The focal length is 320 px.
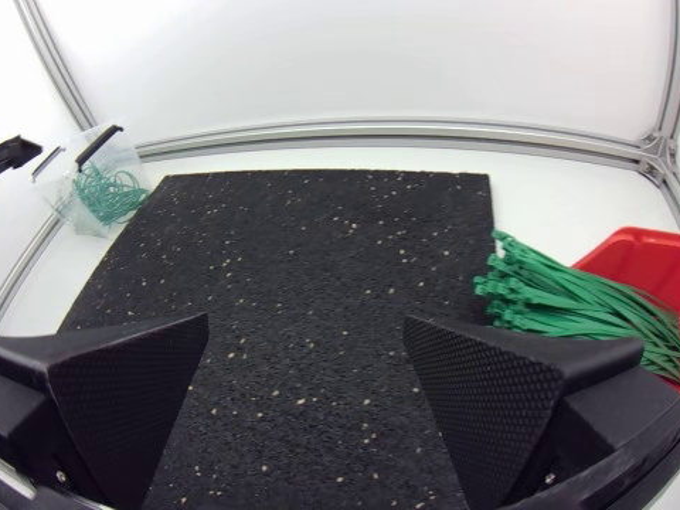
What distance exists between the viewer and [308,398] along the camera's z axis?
27.1 centimetres

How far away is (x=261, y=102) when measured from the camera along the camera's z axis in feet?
1.806

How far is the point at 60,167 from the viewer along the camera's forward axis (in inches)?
21.21

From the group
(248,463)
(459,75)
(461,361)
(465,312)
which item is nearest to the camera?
(461,361)

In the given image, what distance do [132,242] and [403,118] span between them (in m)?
0.506

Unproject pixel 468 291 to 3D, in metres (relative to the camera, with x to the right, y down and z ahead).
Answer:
(0.130, 0.037, 0.308)

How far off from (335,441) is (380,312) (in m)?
0.132

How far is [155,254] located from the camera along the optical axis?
43.4 cm

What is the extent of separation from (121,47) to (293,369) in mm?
726

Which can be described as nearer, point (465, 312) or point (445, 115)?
point (465, 312)

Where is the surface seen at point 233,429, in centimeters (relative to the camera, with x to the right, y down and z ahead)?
(-9.6, 16.6, 25.8)

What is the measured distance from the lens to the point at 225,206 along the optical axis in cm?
47.2

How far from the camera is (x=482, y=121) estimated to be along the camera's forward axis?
459 millimetres

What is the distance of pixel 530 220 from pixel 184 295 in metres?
0.451

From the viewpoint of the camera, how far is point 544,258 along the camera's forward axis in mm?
227

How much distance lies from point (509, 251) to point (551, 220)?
18.5cm

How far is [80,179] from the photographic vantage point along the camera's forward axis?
400 millimetres

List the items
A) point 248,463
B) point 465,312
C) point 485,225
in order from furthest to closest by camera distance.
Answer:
point 485,225, point 465,312, point 248,463

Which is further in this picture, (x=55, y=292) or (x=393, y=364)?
(x=55, y=292)

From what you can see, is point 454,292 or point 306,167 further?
point 306,167

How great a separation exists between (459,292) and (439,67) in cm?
34.3

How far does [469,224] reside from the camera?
361 millimetres

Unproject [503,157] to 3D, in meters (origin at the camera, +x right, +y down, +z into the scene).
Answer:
(0.262, -0.149, 0.447)
